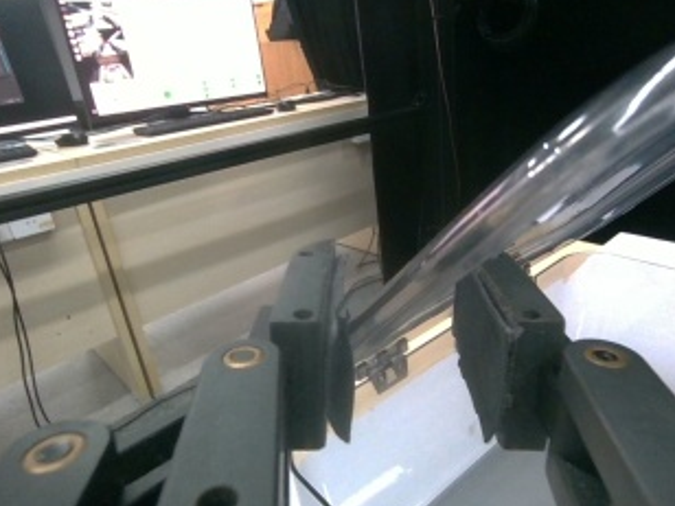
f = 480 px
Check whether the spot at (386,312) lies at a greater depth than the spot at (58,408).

nope

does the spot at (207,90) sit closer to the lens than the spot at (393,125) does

nope

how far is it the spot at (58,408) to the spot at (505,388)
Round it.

1.6 metres

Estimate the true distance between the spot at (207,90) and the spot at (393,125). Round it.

0.7 metres

